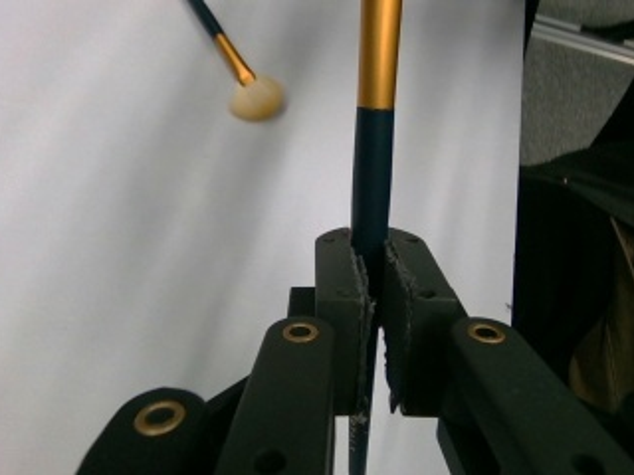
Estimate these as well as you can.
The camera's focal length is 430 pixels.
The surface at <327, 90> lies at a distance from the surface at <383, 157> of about 6.0 inches.
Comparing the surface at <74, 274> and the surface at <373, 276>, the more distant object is the surface at <74, 274>.
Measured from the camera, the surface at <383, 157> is 3.5 inches away.
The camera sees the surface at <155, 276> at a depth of 7.2 inches.
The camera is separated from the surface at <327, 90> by 9.0 inches.
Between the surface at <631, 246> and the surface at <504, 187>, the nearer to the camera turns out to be the surface at <504, 187>.
